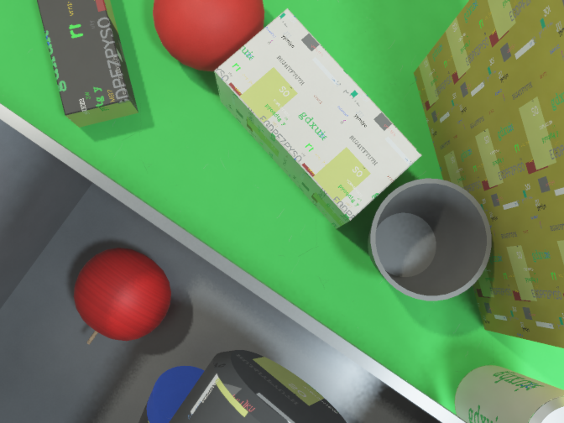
Q: Kindly provide the distance between the cup at pixel (430, 239) and the box at pixel (313, 119). (in meters)
A: Roughly 0.136 m in a straight line.
Q: What distance is the cup at pixel (430, 239) from the camera at? (in meters)
A: Approximately 0.491 m.
Q: From the camera, how far is the spot at (191, 408)? (in meters)
A: Its depth is about 0.318 m.
Q: Could you estimate how far the spot at (485, 194) is from the camera? (in meters)
A: Approximately 0.420 m.
